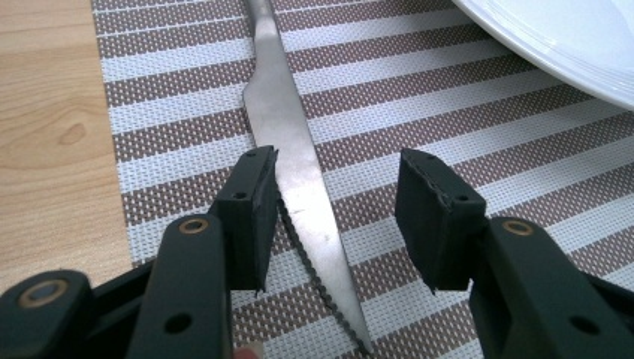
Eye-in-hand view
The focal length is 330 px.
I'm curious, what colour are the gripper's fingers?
The gripper's fingers are black.

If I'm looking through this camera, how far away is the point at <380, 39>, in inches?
5.8 in

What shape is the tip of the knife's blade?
Tapered to a point

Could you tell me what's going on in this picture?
A gripper's two fingers are held over a table knife lying on a striped placemat, with part of a plate nearby.

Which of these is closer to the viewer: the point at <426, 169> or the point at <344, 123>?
the point at <426, 169>

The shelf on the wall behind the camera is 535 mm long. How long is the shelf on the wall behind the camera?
The shelf is 535 mm long.

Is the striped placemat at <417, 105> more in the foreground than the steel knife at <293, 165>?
no

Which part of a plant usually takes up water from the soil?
The roots

